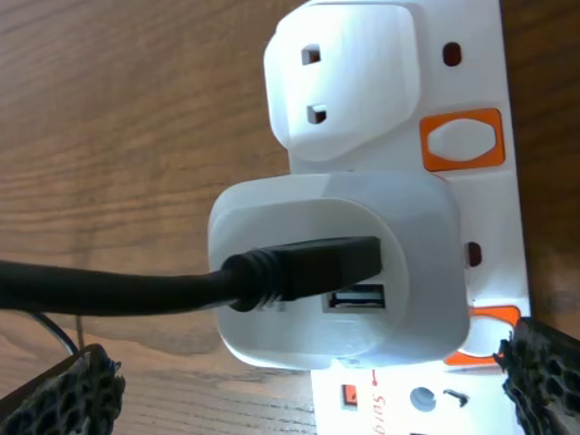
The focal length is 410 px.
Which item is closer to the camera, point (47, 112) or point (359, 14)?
point (359, 14)

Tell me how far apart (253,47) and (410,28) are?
0.076 meters

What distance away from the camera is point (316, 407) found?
134mm

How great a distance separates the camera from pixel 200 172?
18.2 centimetres

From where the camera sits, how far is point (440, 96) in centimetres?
11.1

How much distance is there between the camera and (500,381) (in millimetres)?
110

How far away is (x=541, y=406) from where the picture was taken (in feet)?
0.265

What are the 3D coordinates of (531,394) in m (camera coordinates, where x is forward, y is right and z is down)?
(0.082, 0.049, 0.036)

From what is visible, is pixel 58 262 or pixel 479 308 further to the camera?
pixel 58 262

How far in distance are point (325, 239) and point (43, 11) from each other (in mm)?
233

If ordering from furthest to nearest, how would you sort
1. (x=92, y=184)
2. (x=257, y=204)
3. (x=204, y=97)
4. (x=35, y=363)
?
(x=35, y=363) → (x=92, y=184) → (x=204, y=97) → (x=257, y=204)

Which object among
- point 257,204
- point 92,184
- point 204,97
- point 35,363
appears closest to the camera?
point 257,204

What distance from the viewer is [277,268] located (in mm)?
61

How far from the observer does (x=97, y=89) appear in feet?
0.689

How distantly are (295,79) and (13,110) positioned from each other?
0.207 metres

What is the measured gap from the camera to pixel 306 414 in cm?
16.5

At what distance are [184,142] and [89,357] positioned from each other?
0.117 m

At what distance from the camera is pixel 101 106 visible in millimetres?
209

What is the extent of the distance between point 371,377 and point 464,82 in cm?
9.0

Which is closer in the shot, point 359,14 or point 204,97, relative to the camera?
point 359,14

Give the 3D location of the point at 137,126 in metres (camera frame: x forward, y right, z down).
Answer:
(0.198, -0.074, -0.044)

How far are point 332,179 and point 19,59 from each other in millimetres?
236

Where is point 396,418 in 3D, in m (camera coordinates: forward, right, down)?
(0.121, 0.032, 0.060)
